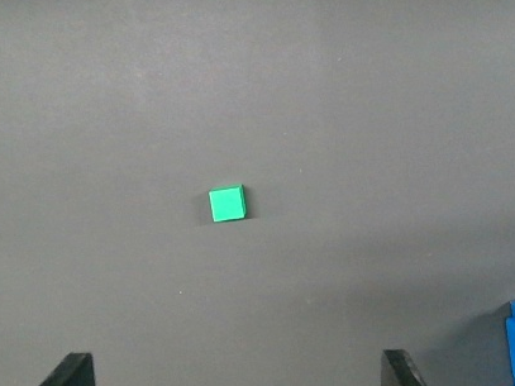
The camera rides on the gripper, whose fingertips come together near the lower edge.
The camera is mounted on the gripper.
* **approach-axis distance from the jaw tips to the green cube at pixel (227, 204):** 16.3 inches
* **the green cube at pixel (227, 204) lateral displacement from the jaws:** left 1.6 inches
